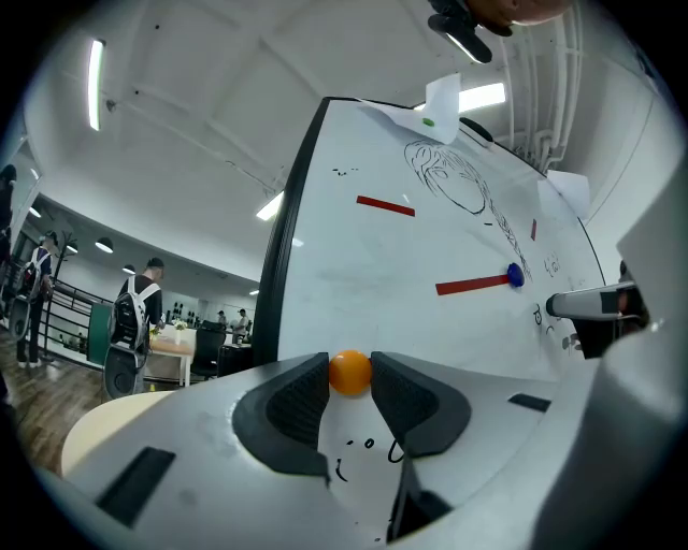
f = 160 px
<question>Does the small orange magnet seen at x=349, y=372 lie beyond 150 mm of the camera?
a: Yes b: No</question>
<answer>b</answer>
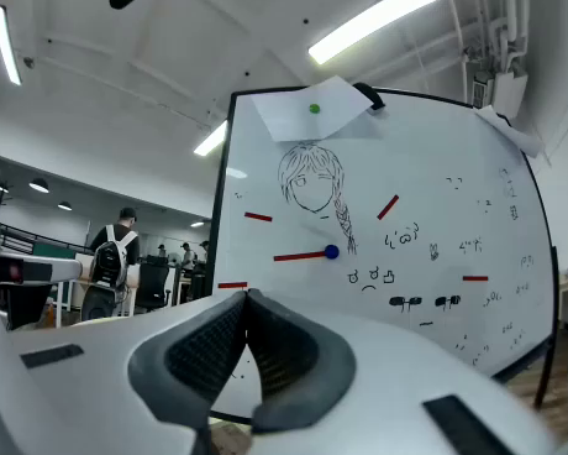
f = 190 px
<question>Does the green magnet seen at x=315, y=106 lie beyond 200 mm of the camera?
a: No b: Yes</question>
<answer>b</answer>
